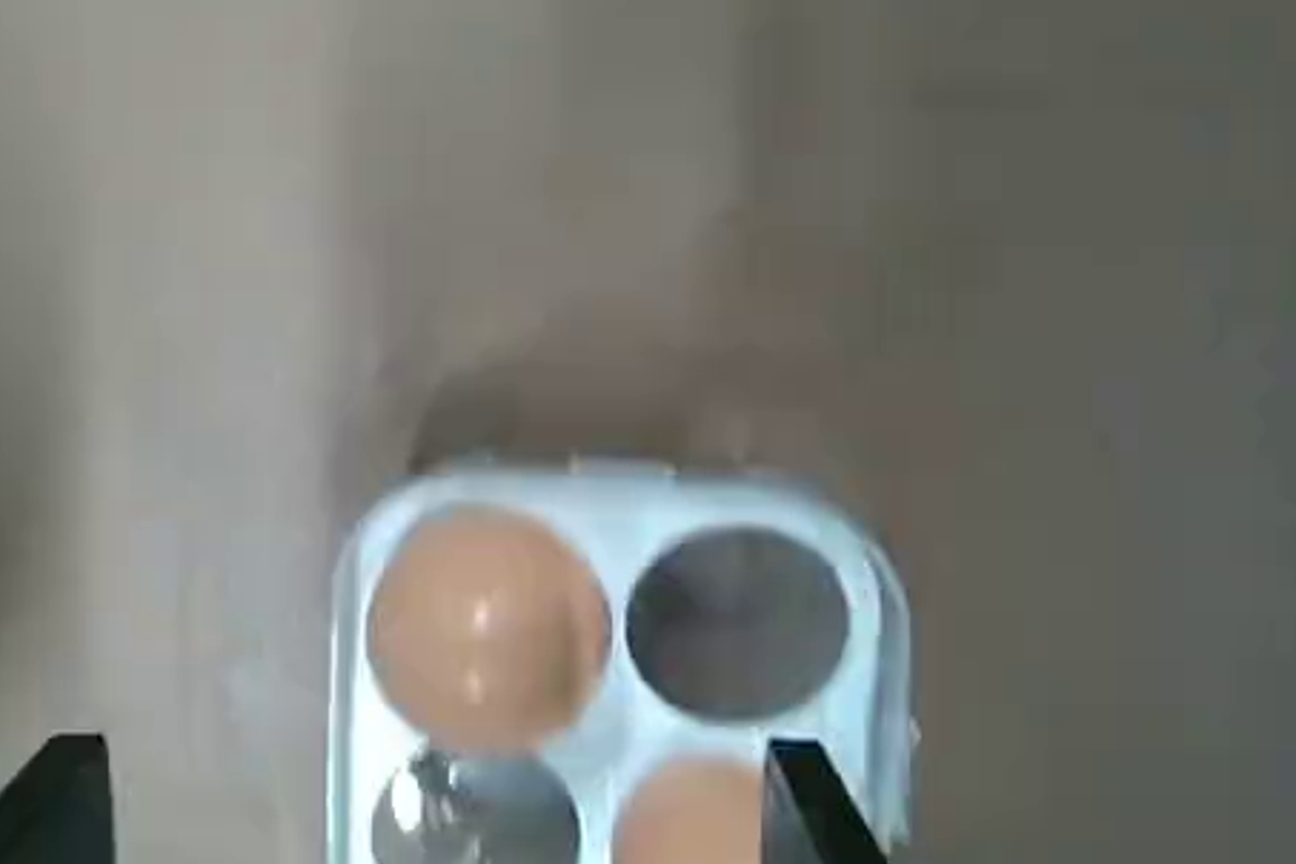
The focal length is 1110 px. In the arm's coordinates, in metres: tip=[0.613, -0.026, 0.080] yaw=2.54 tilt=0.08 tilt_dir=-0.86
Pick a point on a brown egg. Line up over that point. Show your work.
Brown egg: at (487, 613)
Where the gripper would land: (470, 680)
Offset right in the image ~ 0.002 m
Offset up in the image ~ 0.011 m
Image right, in the arm's axes = (cos(yaw), sin(yaw)) = (cos(2.54), sin(2.54)) = (-0.824, 0.566)
Image up, in the arm's axes = (-sin(yaw), cos(yaw)) = (-0.566, -0.824)
Move = offset right * image right + offset up * image up = 0.002 * (-0.824, 0.566) + 0.011 * (-0.566, -0.824) = (-0.008, -0.008) m
Goal = tip + move = (0.613, -0.026) + (-0.008, -0.008) = (0.605, -0.034) m
Length of the move = sqrt((-0.008)**2 + (-0.008)**2) = 0.011 m
Already lined up (within 0.02 m)? 0.011 < 0.02, so yes
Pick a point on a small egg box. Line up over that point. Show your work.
Small egg box: at (762, 625)
Where the gripper would land: (470, 680)
Offset right in the image ~ 0.053 m
Offset up in the image ~ 0.000 m
Image right, in the arm's axes = (cos(yaw), sin(yaw)) = (cos(2.54), sin(2.54)) = (-0.824, 0.566)
Image up, in the arm's axes = (-sin(yaw), cos(yaw)) = (-0.566, -0.824)
Move = offset right * image right + offset up * image up = 0.053 * (-0.824, 0.566) + 0.000 * (-0.566, -0.824) = (-0.044, 0.030) m
Goal = tip + move = (0.613, -0.026) + (-0.044, 0.030) = (0.569, 0.004) m
Length of the move = sqrt((-0.044)**2 + 0.030**2) = 0.053 m
Already lined up (within 0.02 m)? 0.053 >= 0.02, so no
